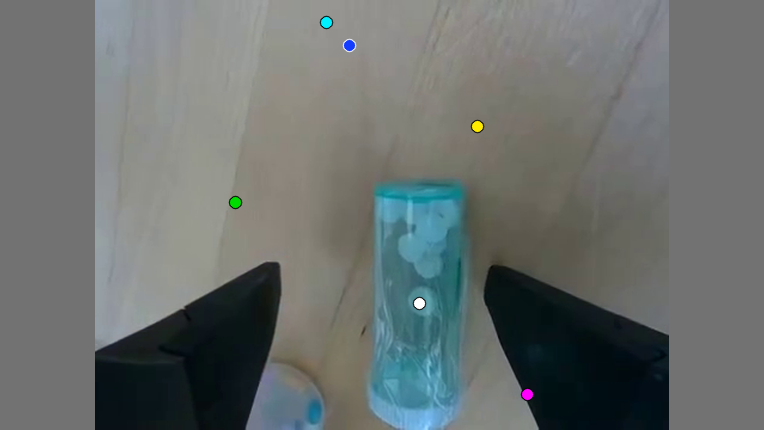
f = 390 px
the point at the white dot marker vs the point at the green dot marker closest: The point at the white dot marker.
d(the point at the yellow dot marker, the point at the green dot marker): 7.7 cm.
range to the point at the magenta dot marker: 9.0 cm.
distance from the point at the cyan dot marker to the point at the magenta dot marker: 10.4 cm.
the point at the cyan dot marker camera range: 10.1 cm.
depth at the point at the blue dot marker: 10.1 cm.
